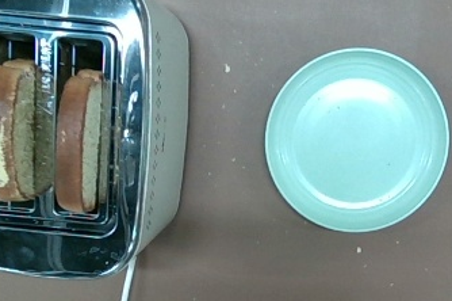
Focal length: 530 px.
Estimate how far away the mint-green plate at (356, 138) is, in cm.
57.3
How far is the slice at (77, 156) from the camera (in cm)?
39.1
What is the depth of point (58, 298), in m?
0.623
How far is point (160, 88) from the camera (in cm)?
44.2
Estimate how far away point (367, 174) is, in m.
0.588
